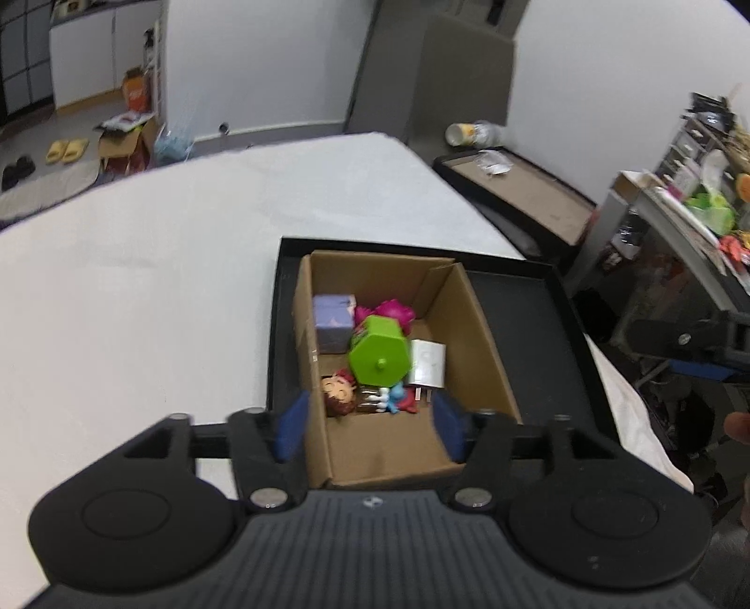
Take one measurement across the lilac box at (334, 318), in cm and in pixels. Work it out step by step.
Actual span ≈ 5.5 cm
Edge pixels: (334, 294), (334, 353)
Apparent span = 353 - 294 = 59 px
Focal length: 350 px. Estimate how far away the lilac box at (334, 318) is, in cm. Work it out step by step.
Depth = focal length × actual span / apparent span = 350 × 5.5 / 59 = 32.6 cm
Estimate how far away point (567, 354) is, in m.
0.412
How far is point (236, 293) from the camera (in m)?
0.359
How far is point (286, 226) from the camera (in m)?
0.440
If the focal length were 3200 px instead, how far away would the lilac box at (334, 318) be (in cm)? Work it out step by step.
Depth = focal length × actual span / apparent span = 3200 × 5.5 / 59 = 298.3 cm
